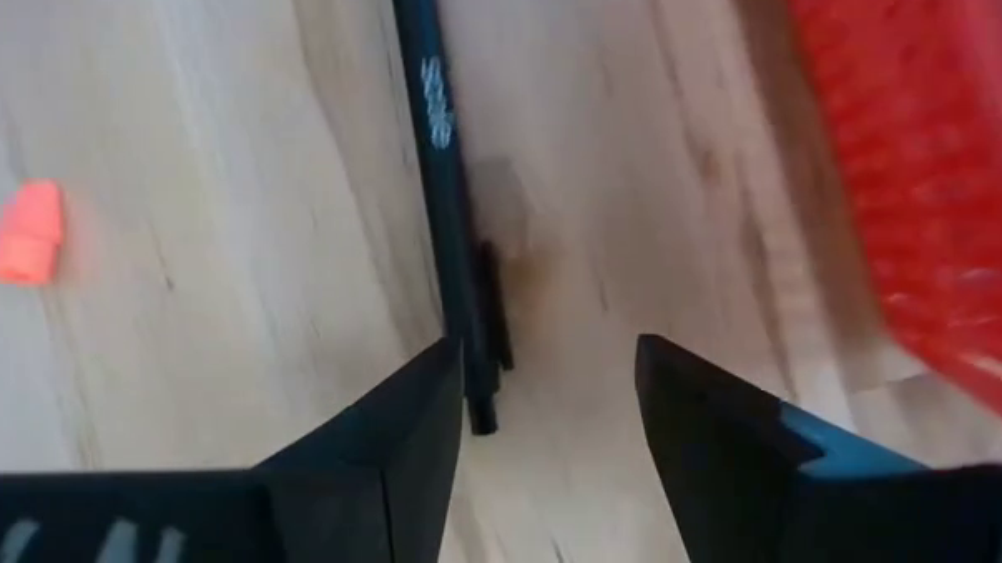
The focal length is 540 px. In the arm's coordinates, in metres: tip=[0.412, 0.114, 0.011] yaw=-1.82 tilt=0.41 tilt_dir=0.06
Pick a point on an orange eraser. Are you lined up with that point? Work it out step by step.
Orange eraser: pixel (29, 233)
Going straight down, the gripper lands at: (559, 348)
Error right in the picture ≈ -0.128 m
Error up in the picture ≈ 0.025 m
Picture right, in the arm's axes = (cos(yaw), sin(yaw)) = (cos(-1.82), sin(-1.82)) = (-0.247, -0.969)
Picture up, in the arm's axes = (-sin(yaw), cos(yaw)) = (0.969, -0.247)
Move = error right × picture right + error up × picture up = -0.128 × (-0.247, -0.969) + 0.025 × (0.969, -0.247) = (0.056, 0.118) m
Goal = tip + move = (0.412, 0.114) + (0.056, 0.118) = (0.468, 0.232) m
Length of the move = √(0.056² + 0.118²) = 0.131 m
Lined up (within 0.02 m)? 0.131 ≥ 0.02, so no
